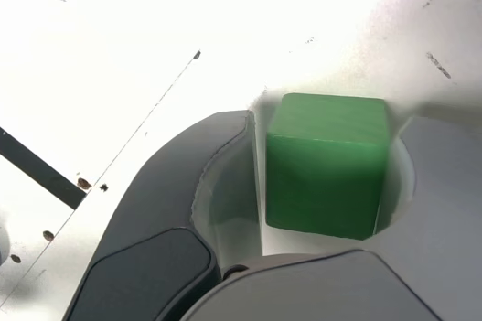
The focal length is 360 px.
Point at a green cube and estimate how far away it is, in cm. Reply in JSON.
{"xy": [328, 165], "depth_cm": 11.2}
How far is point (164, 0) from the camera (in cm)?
14.5
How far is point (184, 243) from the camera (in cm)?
7.2
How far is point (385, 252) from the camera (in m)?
0.062
